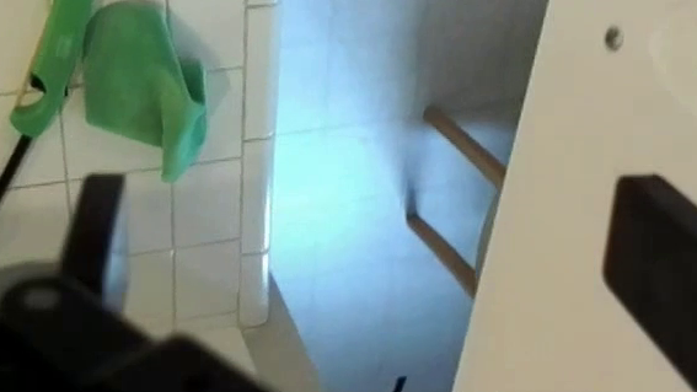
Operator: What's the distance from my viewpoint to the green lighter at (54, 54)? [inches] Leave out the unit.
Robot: 32.0
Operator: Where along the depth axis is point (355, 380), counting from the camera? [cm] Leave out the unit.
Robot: 276.9
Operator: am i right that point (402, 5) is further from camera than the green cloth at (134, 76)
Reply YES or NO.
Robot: YES.
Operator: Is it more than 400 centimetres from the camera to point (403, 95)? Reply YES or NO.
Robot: NO.
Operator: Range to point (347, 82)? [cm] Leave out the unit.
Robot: 218.5
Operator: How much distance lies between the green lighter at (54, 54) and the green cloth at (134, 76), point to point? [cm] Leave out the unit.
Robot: 8.0
